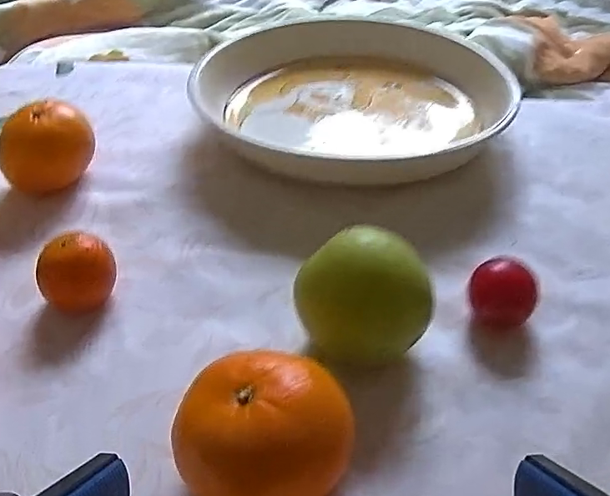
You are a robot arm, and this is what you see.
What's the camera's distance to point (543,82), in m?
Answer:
Approximately 0.84 m
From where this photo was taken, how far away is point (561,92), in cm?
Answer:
Approximately 83 cm
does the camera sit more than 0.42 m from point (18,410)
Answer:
No
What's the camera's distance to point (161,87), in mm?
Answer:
Approximately 435 mm
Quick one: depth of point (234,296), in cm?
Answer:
Approximately 27 cm
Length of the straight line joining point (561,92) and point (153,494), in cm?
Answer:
Approximately 82 cm
